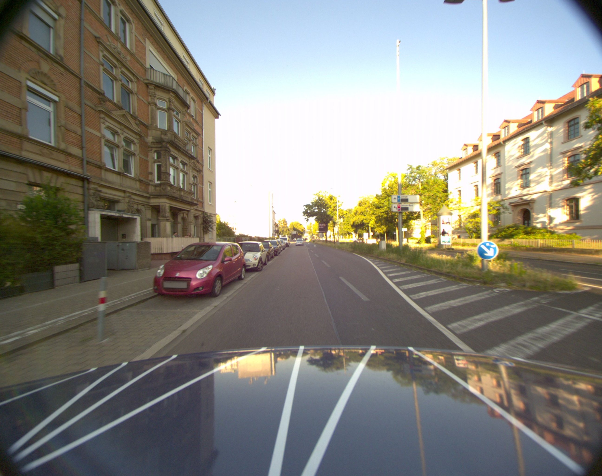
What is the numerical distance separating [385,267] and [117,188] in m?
14.8

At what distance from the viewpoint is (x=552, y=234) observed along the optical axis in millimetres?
19784

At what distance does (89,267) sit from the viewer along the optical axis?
23.3ft

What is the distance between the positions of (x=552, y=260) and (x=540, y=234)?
8660mm

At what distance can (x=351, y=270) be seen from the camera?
408 inches

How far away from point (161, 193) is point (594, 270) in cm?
2449

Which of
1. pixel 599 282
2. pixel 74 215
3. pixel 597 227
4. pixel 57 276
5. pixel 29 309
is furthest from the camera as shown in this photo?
pixel 597 227

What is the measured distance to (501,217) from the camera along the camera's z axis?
2784 centimetres

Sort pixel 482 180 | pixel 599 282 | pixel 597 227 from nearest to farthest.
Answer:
pixel 599 282 < pixel 597 227 < pixel 482 180

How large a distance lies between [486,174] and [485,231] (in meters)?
9.67

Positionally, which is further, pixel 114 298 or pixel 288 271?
pixel 288 271

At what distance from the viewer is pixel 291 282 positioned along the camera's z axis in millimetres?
8006

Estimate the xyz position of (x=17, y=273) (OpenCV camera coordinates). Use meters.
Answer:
(-7.10, 0.82, 5.27)

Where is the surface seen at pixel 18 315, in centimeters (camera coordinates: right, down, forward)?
(-591, 156, 441)

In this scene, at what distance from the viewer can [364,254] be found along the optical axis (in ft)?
55.6

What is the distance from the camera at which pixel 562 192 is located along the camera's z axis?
2129 centimetres

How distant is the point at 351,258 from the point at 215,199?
17096 millimetres

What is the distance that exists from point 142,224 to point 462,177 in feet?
142

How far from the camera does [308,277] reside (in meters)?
8.93

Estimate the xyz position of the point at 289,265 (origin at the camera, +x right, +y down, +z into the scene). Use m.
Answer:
(-0.79, 1.54, 12.92)

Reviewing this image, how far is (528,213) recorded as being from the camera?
85.2 ft

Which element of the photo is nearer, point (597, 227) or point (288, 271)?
point (288, 271)

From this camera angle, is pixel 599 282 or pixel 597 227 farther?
pixel 597 227
